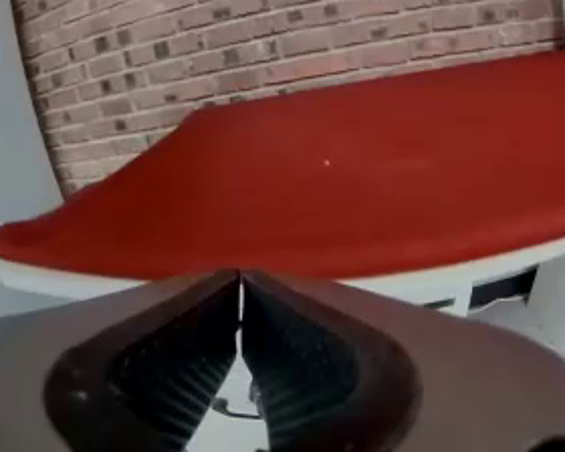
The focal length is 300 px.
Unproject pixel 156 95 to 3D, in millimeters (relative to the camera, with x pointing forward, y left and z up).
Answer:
(702, 331, 329)

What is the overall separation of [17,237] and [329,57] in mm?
684

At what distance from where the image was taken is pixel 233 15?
1.925 ft

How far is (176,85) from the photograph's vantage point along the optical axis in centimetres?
68.6

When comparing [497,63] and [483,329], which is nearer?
[483,329]

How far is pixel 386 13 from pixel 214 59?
1.408 ft

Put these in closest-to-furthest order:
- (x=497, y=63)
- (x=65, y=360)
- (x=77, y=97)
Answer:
(x=65, y=360) < (x=497, y=63) < (x=77, y=97)

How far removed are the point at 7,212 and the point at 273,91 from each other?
768 mm

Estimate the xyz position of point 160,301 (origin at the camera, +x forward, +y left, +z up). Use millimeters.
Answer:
(86, 34, -23)

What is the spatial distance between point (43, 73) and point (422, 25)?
3.548 ft

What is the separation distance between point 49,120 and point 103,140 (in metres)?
0.221

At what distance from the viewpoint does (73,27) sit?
597 mm

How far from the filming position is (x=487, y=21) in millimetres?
572

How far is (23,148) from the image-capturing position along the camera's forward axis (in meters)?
0.654

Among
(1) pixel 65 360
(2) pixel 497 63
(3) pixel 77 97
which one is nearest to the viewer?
(1) pixel 65 360

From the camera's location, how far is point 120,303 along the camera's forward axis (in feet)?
0.269

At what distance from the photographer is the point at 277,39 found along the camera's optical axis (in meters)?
0.617

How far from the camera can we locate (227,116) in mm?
560

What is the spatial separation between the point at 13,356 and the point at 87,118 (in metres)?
0.922

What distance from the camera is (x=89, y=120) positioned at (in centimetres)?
75.0

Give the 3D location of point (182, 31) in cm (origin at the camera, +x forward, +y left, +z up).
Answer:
(60.8, 23.9, 46.4)
